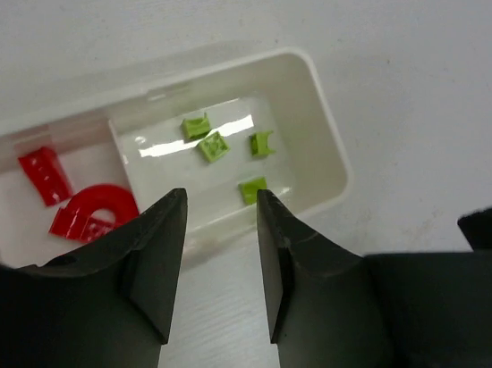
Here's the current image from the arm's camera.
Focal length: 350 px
what sideways move puts the gripper in line with the small lime brick seen at (249, 188)?
Answer:
right by 1.2 centimetres
The small lime lego seen at (195, 129) on the left side of the tool?
Answer:
yes
How far in front of the end effector tip, along its axis, is the small lime brick seen at (249, 188)?
Answer:
roughly 5.8 centimetres
